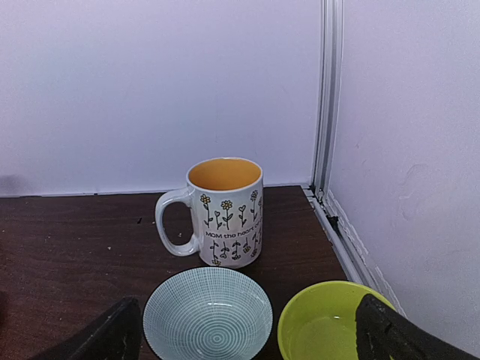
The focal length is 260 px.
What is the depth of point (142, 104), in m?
0.435
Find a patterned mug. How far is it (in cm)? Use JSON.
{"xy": [222, 194], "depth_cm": 24.7}
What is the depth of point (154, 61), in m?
0.403
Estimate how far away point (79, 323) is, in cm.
21.8
